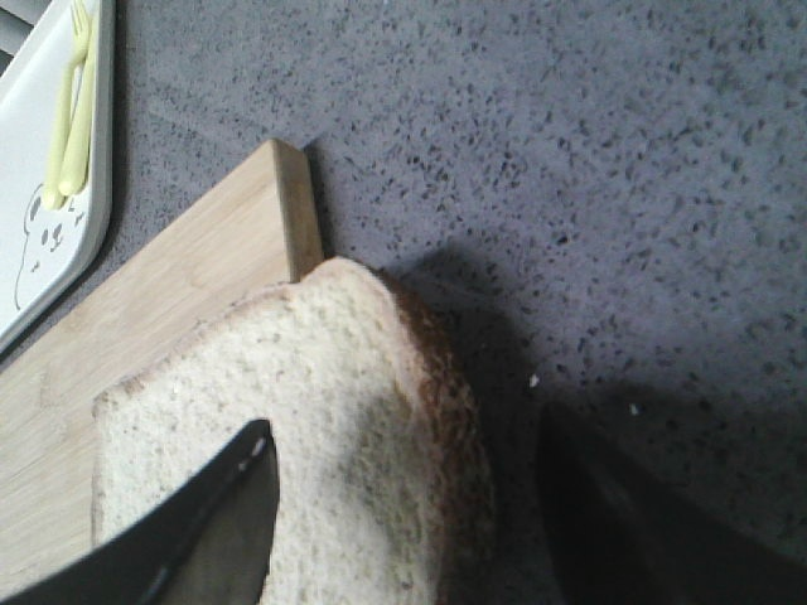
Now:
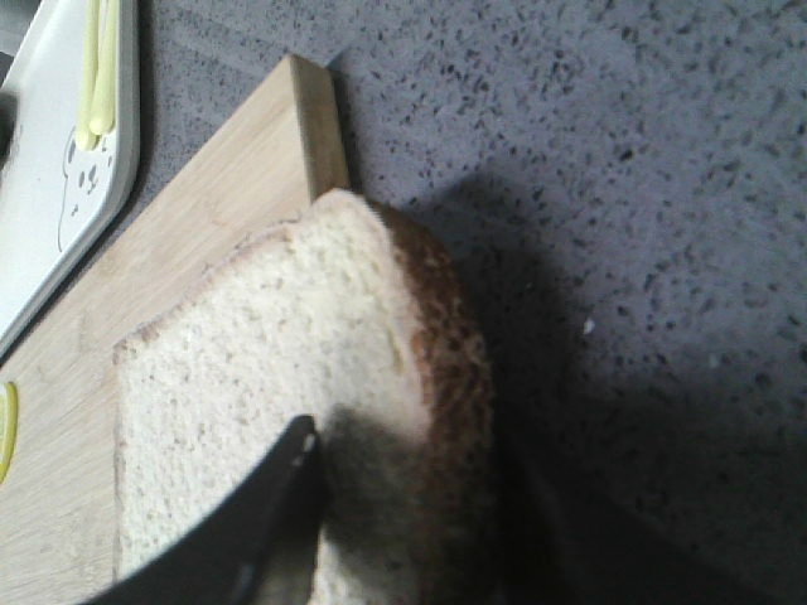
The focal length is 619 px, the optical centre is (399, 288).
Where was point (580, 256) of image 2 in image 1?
[526, 321]
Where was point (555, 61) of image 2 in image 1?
[504, 160]
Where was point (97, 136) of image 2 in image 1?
[65, 197]
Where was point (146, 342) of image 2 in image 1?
[129, 394]
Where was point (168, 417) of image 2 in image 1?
[152, 466]
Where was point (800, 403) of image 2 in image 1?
[700, 443]
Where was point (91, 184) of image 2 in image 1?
[55, 242]
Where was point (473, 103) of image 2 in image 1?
[435, 190]
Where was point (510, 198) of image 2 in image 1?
[467, 271]
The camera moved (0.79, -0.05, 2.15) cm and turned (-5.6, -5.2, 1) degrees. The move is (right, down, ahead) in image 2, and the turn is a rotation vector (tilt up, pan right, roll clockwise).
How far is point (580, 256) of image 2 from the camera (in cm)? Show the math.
Match in image 1: (526, 321)
Lens distortion: small
Corrected for the turn = (526, 321) rotated by (5.6, 5.2, -1) degrees = (586, 258)
Disparity in x = 586 - 580 = 6 px, too small to triangulate
Depth by eye ≈ 12.9 cm
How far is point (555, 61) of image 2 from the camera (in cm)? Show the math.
Match in image 1: (504, 160)
Lens distortion: small
Corrected for the turn = (504, 160) rotated by (5.6, 5.2, -1) degrees = (564, 90)
Disparity in y = 90 - 61 = 29 px
Pixels from centre = 90 - 288 = -198 px
Depth = (focal length × move down - pixels from centre × move ahead) / disparity = (619 × (-0.05) - (-198) × 2.15) / 29 = (-30.95 - (-425.7)) / 29 = 394.75 / 29 = 13.6 cm
